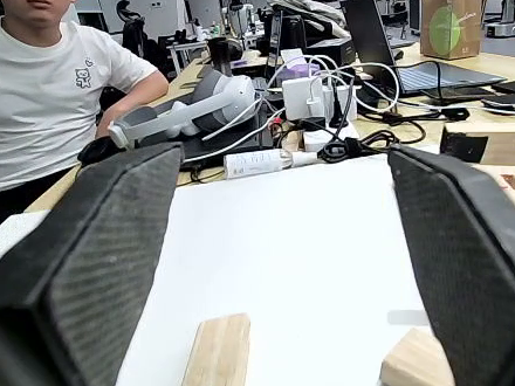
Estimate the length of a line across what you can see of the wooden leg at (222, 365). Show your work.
Physical span ≈ 3.7 cm
Edge pixels: (188, 361), (245, 369)
Span in the image = √((245 - 188)² + (369 - 361)²) = 58 px
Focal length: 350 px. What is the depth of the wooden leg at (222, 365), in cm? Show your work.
Depth = focal length · physical span / span in the image = 350 · 3.7 / 58 = 22.3 cm
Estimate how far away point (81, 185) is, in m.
0.068
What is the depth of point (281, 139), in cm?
65.2
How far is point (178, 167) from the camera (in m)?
0.098
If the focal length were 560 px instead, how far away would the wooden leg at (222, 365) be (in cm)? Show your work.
Depth = focal length · physical span / span in the image = 560 · 3.7 / 58 = 35.7 cm
